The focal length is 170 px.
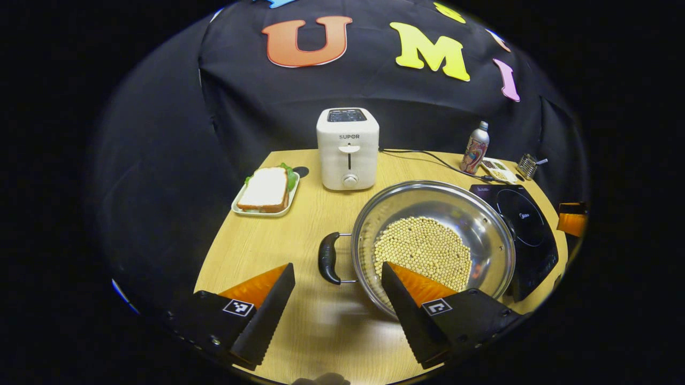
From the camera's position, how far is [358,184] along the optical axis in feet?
1.163

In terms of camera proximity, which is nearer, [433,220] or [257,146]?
[433,220]

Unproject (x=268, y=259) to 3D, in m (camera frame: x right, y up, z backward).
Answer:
(-0.120, -0.119, -0.248)

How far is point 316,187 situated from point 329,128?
158mm

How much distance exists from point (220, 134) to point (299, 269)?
577 mm

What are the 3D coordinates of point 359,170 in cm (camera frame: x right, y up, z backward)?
(3.6, 5.7, -33.1)

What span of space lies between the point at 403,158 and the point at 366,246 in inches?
14.41

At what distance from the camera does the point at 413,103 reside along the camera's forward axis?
48.5 cm

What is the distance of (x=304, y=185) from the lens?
1.286 ft

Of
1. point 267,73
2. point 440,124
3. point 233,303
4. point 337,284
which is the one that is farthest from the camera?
point 440,124

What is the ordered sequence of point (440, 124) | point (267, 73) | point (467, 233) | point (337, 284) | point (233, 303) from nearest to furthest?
point (233, 303) → point (337, 284) → point (467, 233) → point (267, 73) → point (440, 124)

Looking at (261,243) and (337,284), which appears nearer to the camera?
(337,284)

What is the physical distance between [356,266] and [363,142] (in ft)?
0.753

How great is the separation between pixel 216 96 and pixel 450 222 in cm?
80.1

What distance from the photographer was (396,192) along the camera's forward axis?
0.898 ft

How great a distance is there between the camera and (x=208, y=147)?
44.0 centimetres

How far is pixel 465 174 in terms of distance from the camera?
41.8cm

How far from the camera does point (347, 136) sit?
0.282 meters

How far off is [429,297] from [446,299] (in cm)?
1.4

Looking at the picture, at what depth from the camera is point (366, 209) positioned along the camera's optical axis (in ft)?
0.779

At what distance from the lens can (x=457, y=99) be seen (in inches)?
17.46

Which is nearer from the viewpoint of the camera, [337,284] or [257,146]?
[337,284]

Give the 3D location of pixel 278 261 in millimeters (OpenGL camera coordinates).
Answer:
(-102, -120, -246)
